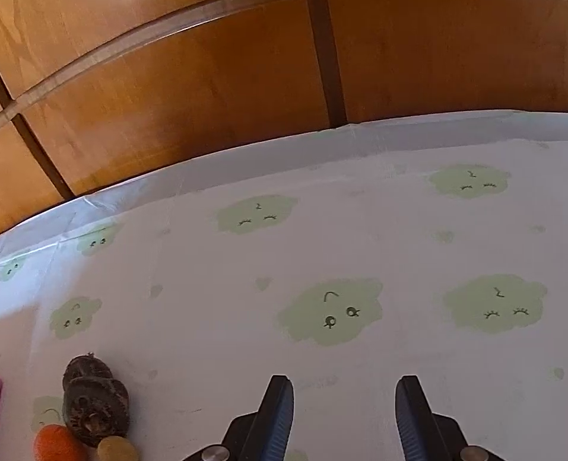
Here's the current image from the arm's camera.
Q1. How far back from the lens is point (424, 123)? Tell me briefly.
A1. The distance from the camera to point (424, 123) is 34.8 cm.

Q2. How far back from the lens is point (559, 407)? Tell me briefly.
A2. The distance from the camera to point (559, 407) is 14.0 cm.

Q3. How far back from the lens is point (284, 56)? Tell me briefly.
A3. The distance from the camera to point (284, 56) is 34.0 cm.

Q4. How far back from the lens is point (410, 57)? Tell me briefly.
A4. The distance from the camera to point (410, 57) is 33.0 cm.

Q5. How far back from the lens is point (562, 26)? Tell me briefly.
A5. The distance from the camera to point (562, 26) is 26.7 cm.

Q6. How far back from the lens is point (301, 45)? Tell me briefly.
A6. The distance from the camera to point (301, 45) is 33.2 cm.

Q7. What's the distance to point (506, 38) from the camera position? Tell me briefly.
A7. The camera is separated from point (506, 38) by 29.4 cm.

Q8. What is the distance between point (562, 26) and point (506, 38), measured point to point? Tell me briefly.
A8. The estimated distance from point (506, 38) to point (562, 26) is 7.5 cm.

